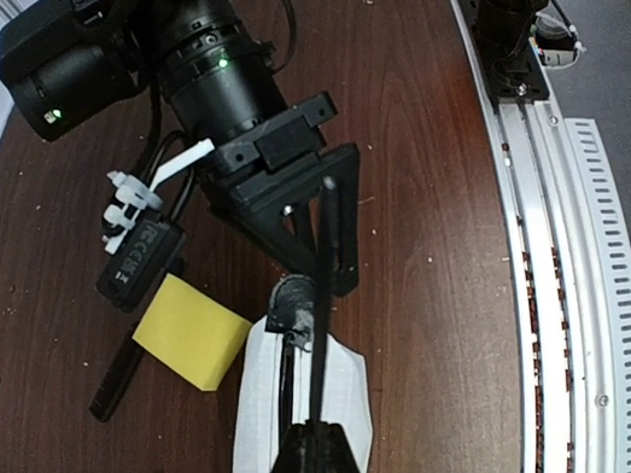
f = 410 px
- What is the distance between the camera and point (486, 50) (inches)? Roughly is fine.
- 15in
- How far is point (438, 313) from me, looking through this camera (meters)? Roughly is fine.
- 0.32m
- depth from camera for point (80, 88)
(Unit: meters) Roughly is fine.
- 0.17m
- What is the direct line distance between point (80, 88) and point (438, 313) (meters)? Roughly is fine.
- 0.30m
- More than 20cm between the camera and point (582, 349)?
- yes
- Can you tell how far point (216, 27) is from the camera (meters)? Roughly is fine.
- 0.18m
